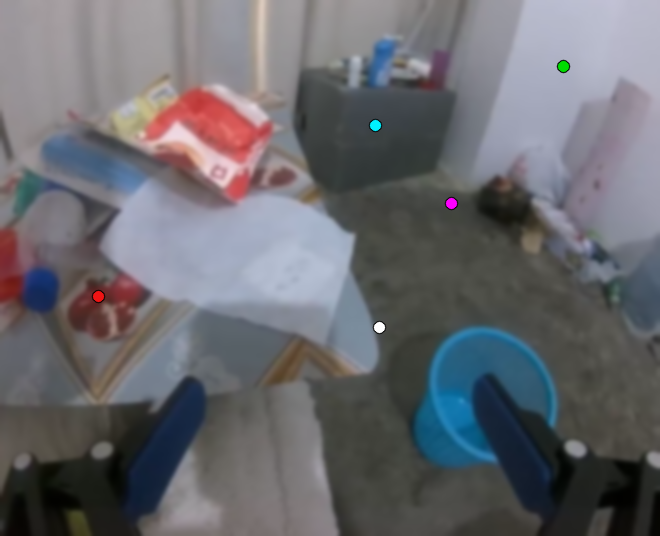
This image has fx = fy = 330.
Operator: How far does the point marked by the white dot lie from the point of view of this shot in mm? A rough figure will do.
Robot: 786 mm
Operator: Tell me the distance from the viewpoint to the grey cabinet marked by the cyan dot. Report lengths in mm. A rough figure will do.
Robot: 1051 mm
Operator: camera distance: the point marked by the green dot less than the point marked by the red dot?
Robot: nope
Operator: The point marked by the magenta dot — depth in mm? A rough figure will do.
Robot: 1211 mm
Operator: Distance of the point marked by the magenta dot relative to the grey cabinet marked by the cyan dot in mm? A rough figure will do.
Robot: 426 mm
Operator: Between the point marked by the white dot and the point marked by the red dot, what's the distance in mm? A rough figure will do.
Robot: 662 mm
